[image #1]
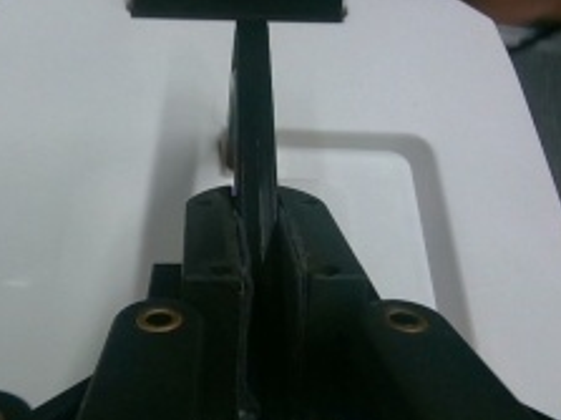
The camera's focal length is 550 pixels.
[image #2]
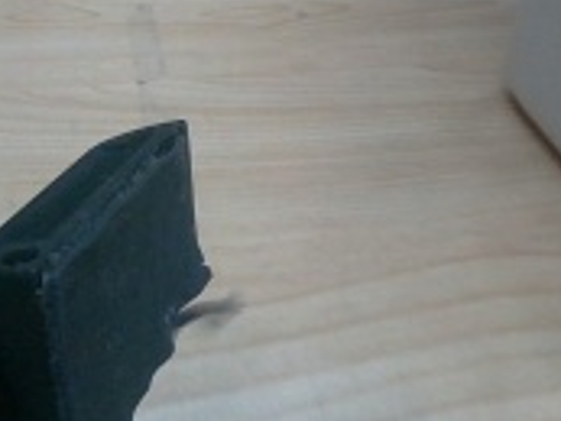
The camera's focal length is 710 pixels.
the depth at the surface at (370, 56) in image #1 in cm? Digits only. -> 17.5
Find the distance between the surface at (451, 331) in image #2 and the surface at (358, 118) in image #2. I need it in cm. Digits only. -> 9.1
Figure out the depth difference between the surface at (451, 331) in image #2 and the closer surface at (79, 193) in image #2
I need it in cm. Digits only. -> 9.1
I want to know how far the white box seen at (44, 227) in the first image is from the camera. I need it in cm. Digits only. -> 12.1
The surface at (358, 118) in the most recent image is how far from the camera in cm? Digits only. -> 23.9
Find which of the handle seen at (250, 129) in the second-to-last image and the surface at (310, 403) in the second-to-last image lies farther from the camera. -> handle seen at (250, 129) in the second-to-last image
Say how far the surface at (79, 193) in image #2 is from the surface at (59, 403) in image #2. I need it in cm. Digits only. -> 2.3
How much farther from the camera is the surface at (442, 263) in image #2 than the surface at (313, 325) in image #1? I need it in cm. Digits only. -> 11.4
